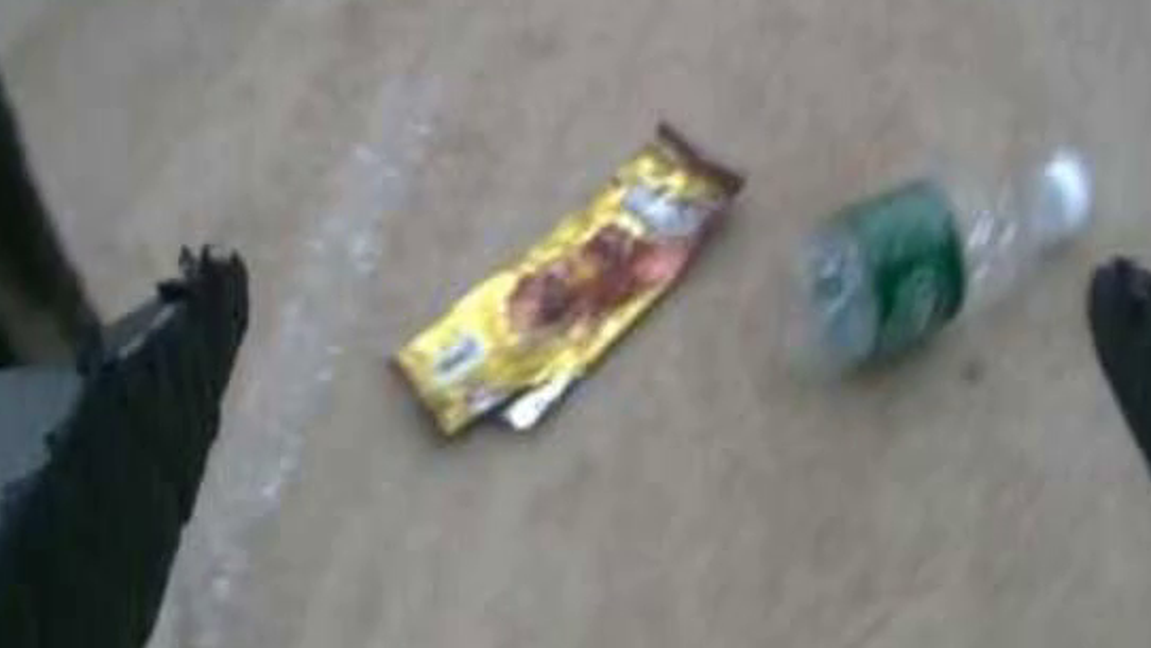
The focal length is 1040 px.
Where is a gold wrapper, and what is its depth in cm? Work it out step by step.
Position in the image: (540, 319)
Opposite edges: (432, 415), (723, 168)
Size in pixels = sqrt((723 - 432)^2 + (415 - 168)^2) = 382 px
Actual size ≈ 20.5 cm
Distance from the camera = focal length * actual size / size in pixels = 1040 * 20.5 / 382 = 55.8 cm
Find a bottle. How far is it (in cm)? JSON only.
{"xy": [895, 266], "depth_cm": 49.7}
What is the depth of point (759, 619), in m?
0.472
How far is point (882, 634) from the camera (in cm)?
46.0
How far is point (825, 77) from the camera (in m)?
0.674
